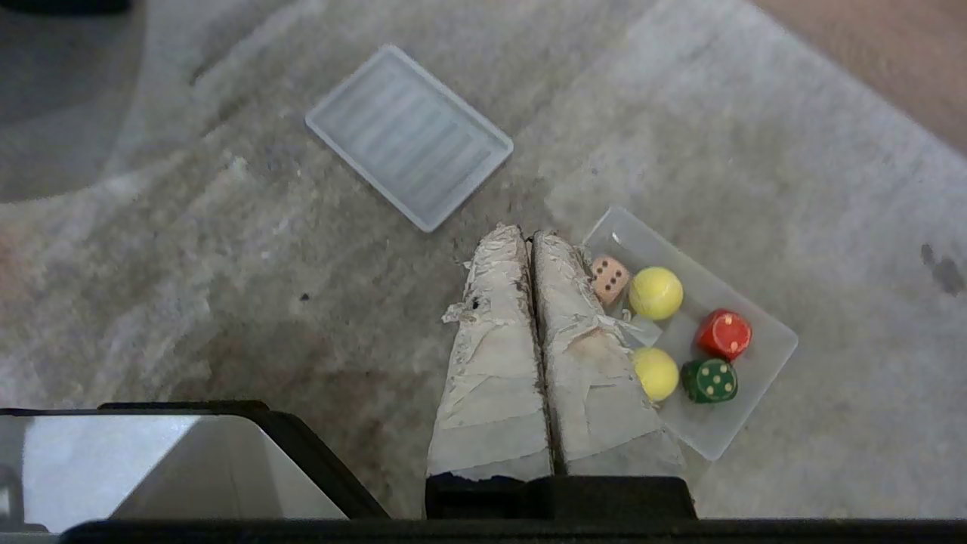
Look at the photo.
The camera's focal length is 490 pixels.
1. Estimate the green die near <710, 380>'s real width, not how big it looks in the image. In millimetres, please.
59 millimetres
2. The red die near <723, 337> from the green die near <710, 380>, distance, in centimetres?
5.4 centimetres
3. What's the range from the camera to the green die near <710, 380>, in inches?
22.0 inches
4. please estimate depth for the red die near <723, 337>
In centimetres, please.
57.0 centimetres
